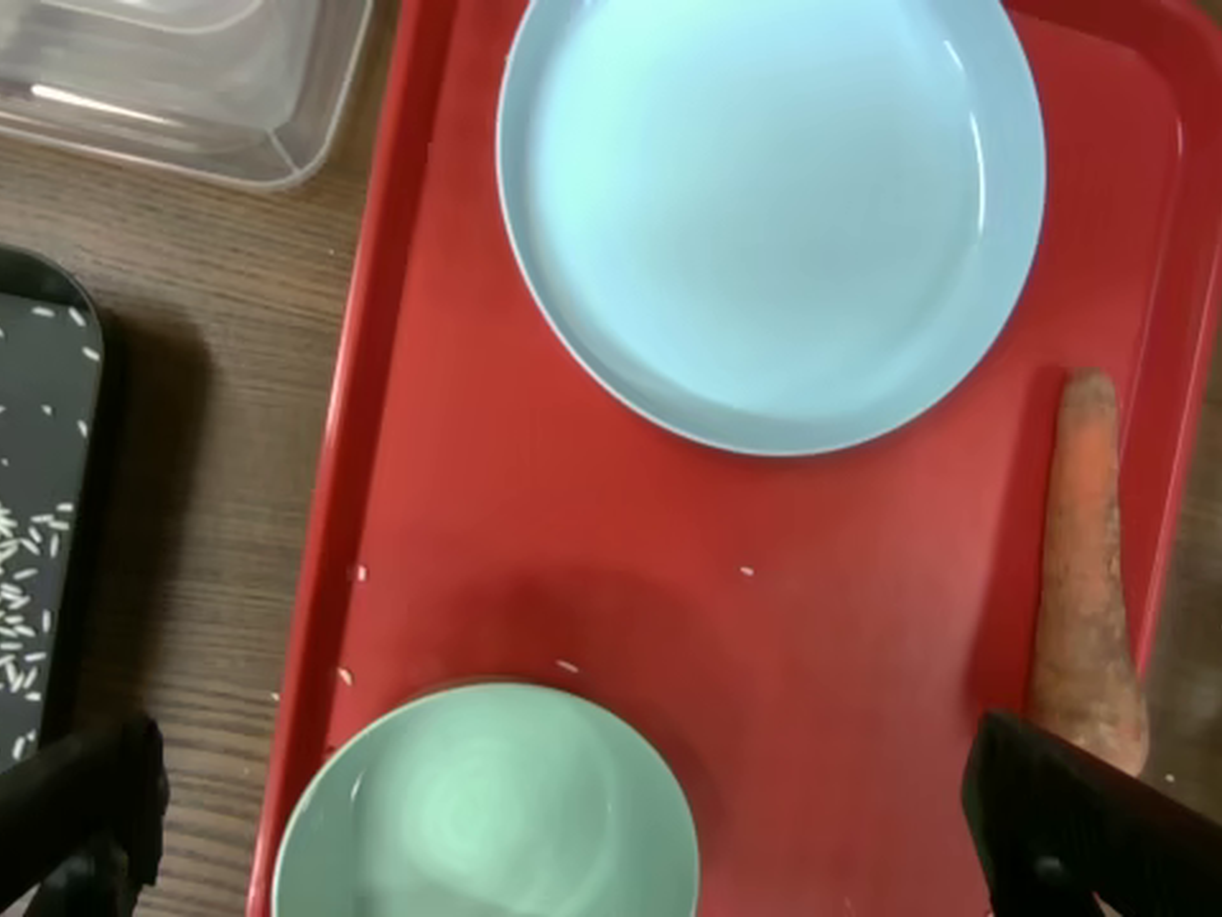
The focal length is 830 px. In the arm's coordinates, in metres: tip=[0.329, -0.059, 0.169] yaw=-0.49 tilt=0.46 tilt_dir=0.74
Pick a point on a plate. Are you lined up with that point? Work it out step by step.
Plate: pixel (770, 156)
Spot straight below the gripper: (480, 551)
Error right in the image ~ 0.096 m
Error up in the image ~ 0.133 m
Image right, in the arm's axes = (cos(yaw), sin(yaw)) = (cos(-0.49), sin(-0.49)) = (0.882, -0.471)
Image up, in the arm's axes = (-sin(yaw), cos(yaw)) = (0.471, 0.882)
Move = error right * image right + error up * image up = 0.096 * (0.882, -0.471) + 0.133 * (0.471, 0.882) = (0.147, 0.072) m
New position = tip + move = (0.329, -0.059) + (0.147, 0.072) = (0.476, 0.013) m
Distance to move = sqrt(0.147**2 + 0.072**2) = 0.164 m
Lined up (within 0.02 m)? 0.164 >= 0.02, so no
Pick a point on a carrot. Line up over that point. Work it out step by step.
Carrot: pixel (1088, 704)
Spot straight below the gripper: (480, 551)
Error right in the image ~ 0.202 m
Error up in the image ~ -0.051 m
Image right, in the arm's axes = (cos(yaw), sin(yaw)) = (cos(-0.49), sin(-0.49)) = (0.882, -0.471)
Image up, in the arm's axes = (-sin(yaw), cos(yaw)) = (0.471, 0.882)
Move = error right * image right + error up * image up = 0.202 * (0.882, -0.471) + (-0.051) * (0.471, 0.882) = (0.154, -0.140) m
New position = tip + move = (0.329, -0.059) + (0.154, -0.140) = (0.483, -0.199) m
Distance to move = sqrt(0.154**2 + (-0.140)**2) = 0.208 m
Lined up already (within 0.02 m)? 0.208 >= 0.02, so no
